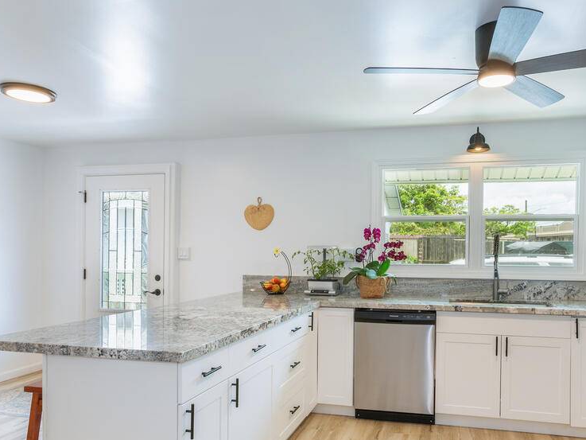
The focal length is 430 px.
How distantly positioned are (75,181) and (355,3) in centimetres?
390

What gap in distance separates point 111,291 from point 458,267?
3.44m

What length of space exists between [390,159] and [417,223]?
2.01 feet

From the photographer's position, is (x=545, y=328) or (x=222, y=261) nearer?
(x=545, y=328)

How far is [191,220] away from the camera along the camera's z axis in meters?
4.45

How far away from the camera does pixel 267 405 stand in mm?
2395

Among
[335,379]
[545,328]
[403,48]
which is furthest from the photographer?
[335,379]

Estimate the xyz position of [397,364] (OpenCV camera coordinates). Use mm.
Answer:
(774, 1061, 3005)

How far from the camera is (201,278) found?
4.37m

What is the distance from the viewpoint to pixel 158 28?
2.27 metres

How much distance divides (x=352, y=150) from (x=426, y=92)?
115 centimetres

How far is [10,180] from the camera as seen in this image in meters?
4.72

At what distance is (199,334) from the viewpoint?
1.94 m

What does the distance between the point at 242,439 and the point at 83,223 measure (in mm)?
3417

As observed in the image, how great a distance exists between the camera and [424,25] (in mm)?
2020

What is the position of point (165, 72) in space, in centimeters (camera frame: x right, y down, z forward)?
(-74, -88, 282)

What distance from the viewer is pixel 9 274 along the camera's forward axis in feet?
15.2

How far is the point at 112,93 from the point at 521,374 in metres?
3.43

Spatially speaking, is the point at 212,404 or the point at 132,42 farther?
the point at 132,42

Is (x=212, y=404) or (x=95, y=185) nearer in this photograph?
(x=212, y=404)

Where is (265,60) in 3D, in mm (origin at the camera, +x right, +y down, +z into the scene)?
(-137, -891, 2570)

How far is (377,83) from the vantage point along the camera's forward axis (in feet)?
9.05

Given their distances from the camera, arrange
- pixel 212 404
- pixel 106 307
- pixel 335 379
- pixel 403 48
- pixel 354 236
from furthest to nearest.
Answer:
pixel 106 307 > pixel 354 236 > pixel 335 379 > pixel 403 48 > pixel 212 404
